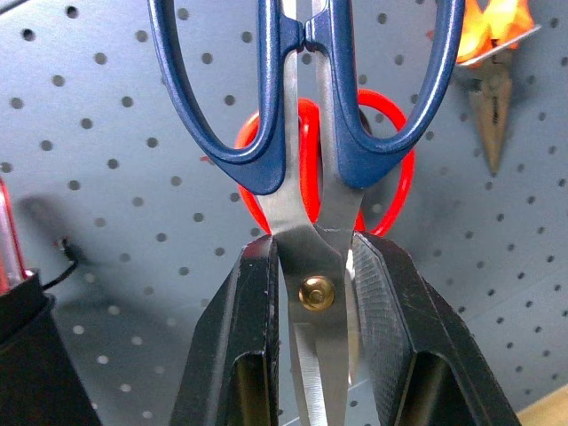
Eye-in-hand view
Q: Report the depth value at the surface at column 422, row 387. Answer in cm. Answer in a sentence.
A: The surface at column 422, row 387 sits 6.2 cm from the camera.
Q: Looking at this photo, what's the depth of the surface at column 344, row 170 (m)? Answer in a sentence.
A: The estimated depth of the surface at column 344, row 170 from the camera is 0.086 m.
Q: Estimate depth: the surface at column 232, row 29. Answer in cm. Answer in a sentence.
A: From the viewpoint of this photo, the surface at column 232, row 29 is 18.8 cm away.
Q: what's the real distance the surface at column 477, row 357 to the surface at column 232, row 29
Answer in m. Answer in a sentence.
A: As the crow flies, the surface at column 477, row 357 to the surface at column 232, row 29 is 0.190 m.
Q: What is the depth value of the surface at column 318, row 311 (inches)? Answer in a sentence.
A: The surface at column 318, row 311 lies at roughly 4.0 in from the camera.
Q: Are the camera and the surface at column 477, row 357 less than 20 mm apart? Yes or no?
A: no
